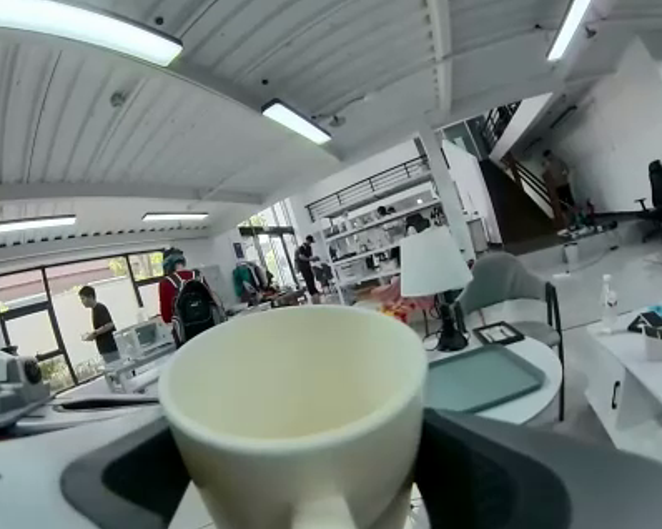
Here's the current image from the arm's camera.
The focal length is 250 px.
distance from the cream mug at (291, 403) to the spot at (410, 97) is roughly 4.1 m
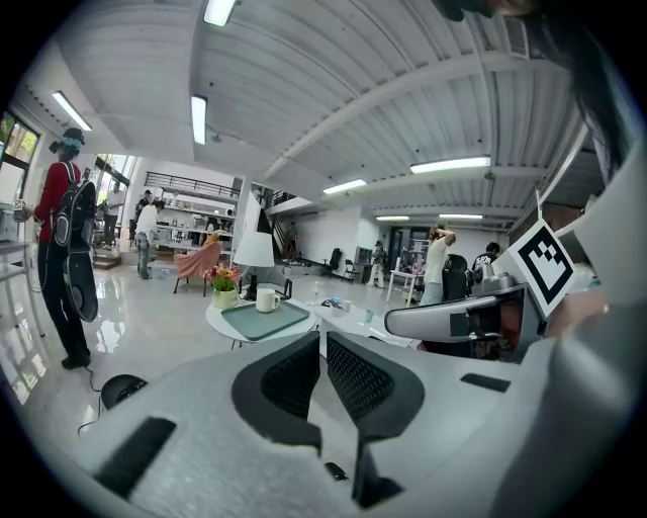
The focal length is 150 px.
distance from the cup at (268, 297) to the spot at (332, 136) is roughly 2.7 m
